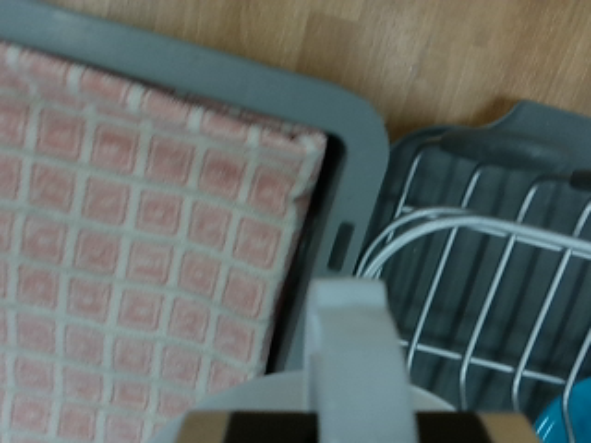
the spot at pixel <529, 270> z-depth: 32.3 cm
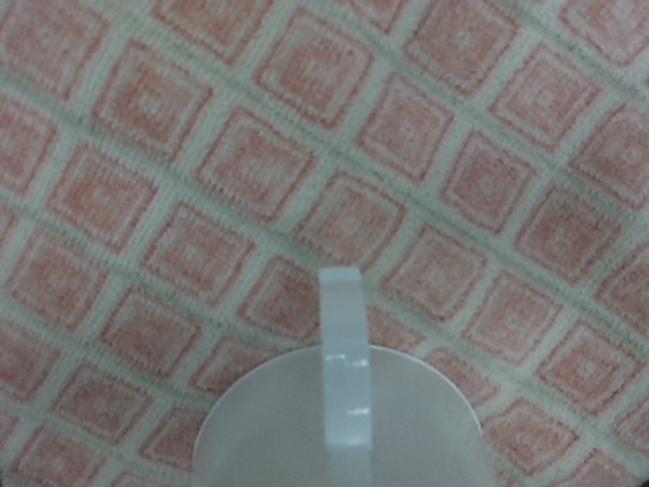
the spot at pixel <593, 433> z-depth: 14.5 cm
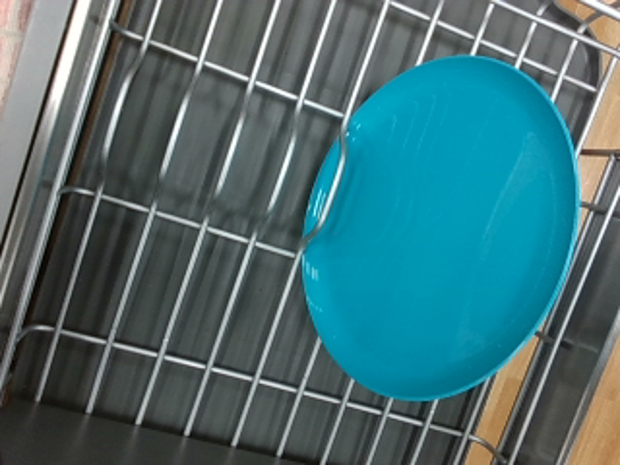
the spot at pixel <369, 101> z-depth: 34.9 cm
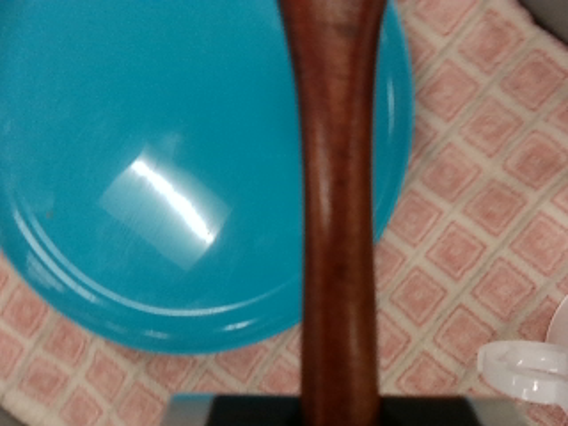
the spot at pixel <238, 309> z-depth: 22.1 cm
